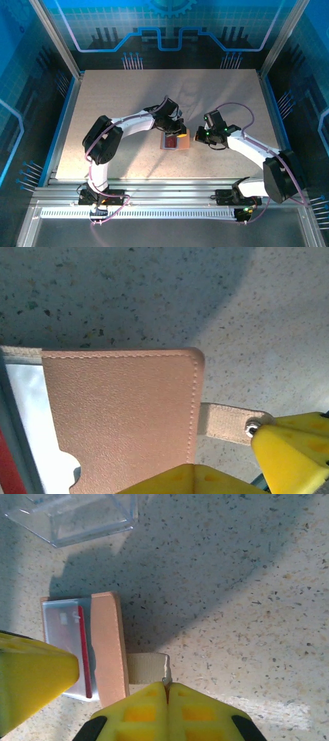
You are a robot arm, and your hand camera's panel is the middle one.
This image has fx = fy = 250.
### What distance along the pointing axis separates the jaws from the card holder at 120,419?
1.6 centimetres

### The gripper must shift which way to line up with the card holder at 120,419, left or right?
left

